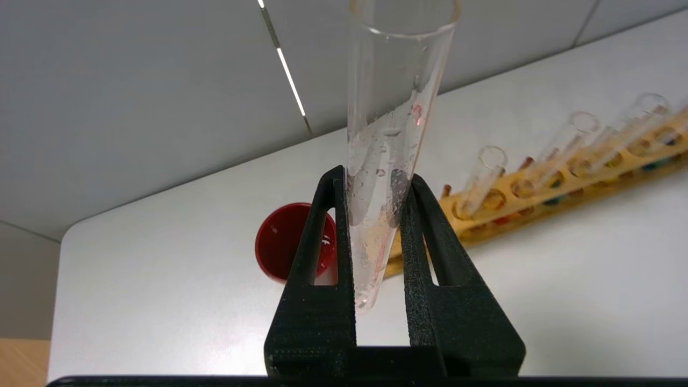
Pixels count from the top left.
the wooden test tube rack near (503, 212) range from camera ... 31.9 cm
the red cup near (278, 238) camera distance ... 36.4 cm
